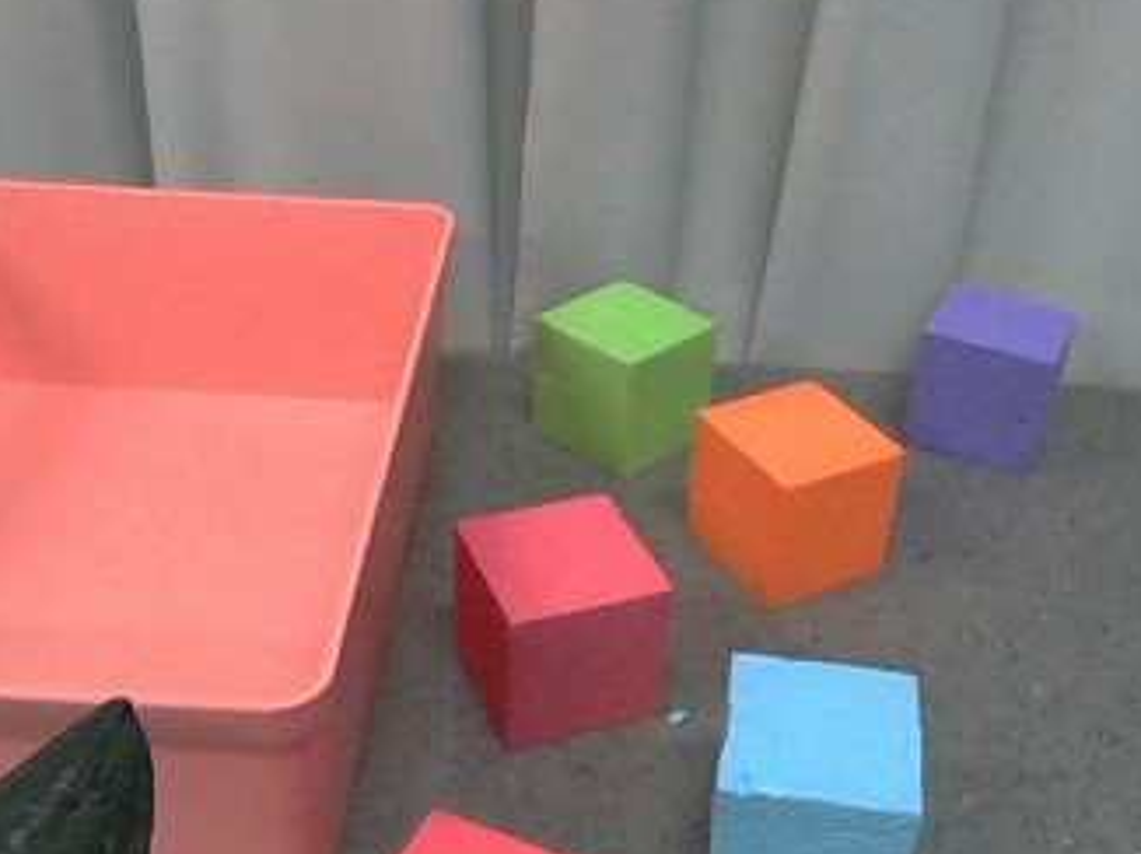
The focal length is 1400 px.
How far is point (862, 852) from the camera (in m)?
0.407
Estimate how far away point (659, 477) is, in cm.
65.5
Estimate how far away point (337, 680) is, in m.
0.394
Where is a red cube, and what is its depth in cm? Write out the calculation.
Location: (565, 593)
Endpoints: (542, 504), (587, 731)
Size in the image = sqrt((587 - 542)**2 + (731 - 504)**2) = 231 px
Actual size ~ 8.3 cm
Distance = focal length * actual size / size in the image = 1400 * 8.3 / 231 = 50.3 cm
